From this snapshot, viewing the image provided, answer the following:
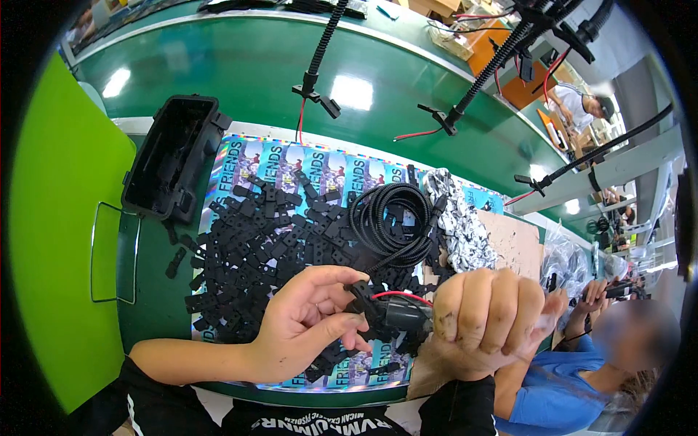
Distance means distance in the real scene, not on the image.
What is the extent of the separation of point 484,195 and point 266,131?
1.473ft

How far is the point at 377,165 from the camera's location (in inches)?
14.33

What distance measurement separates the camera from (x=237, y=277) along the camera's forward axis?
27.1cm

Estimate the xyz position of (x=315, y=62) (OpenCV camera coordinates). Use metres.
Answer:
(-0.031, -0.136, 0.152)

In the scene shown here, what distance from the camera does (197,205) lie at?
267mm

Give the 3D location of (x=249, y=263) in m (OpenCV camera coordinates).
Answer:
(-0.139, 0.056, 0.280)

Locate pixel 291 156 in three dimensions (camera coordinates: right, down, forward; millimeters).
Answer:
(-93, -104, 329)

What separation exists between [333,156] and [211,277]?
0.857 ft

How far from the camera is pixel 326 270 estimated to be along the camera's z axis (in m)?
0.163

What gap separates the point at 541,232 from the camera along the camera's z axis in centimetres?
46.3

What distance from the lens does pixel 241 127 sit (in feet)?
1.019

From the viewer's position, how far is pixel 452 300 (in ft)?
0.402

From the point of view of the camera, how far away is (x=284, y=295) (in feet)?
0.532

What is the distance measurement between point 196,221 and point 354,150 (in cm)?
27.6

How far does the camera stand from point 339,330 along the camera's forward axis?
0.161 m
